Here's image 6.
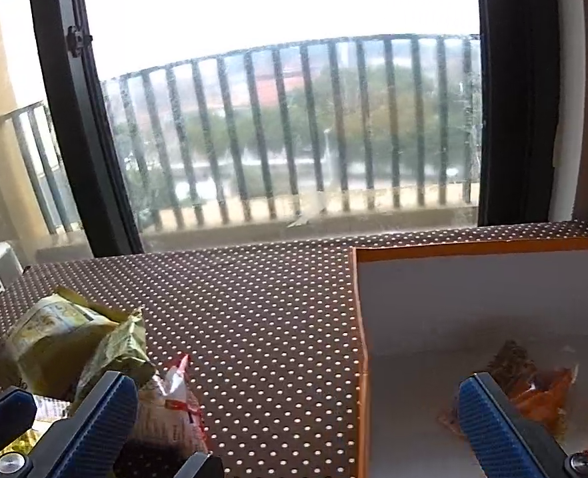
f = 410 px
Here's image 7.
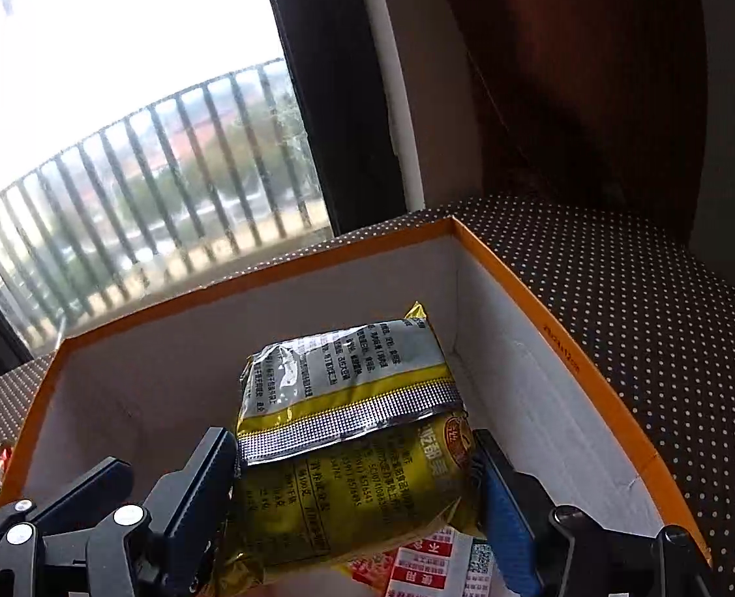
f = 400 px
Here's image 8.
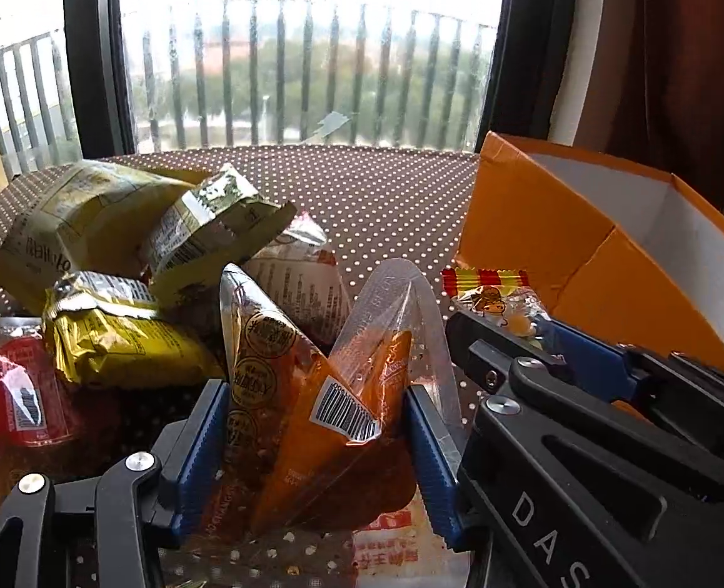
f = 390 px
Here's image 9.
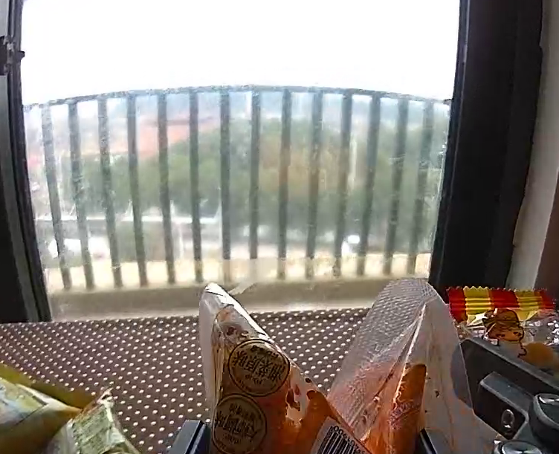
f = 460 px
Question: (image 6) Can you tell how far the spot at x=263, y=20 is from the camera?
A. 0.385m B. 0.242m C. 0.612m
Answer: C

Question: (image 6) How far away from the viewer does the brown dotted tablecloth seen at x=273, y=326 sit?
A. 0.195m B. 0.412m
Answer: B

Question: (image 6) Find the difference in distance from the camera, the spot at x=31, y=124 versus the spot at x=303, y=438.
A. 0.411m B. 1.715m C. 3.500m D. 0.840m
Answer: B

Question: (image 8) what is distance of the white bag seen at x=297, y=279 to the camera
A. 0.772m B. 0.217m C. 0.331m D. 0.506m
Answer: B

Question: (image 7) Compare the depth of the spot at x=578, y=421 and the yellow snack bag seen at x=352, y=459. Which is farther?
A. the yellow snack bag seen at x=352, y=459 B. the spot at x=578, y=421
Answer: B

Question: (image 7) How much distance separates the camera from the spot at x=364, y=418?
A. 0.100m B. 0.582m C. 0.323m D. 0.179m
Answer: A

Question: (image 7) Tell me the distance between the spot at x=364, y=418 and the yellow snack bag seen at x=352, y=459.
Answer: 0.011m

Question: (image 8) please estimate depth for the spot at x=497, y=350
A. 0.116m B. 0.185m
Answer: A

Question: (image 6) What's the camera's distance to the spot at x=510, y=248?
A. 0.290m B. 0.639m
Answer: A

